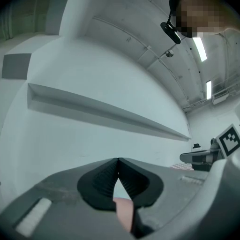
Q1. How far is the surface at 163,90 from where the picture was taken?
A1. The surface at 163,90 is at a depth of 172.0 cm.

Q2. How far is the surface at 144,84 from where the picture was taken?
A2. The surface at 144,84 is at a depth of 112.0 cm.

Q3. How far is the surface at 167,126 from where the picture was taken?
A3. The surface at 167,126 is at a depth of 108.8 cm.

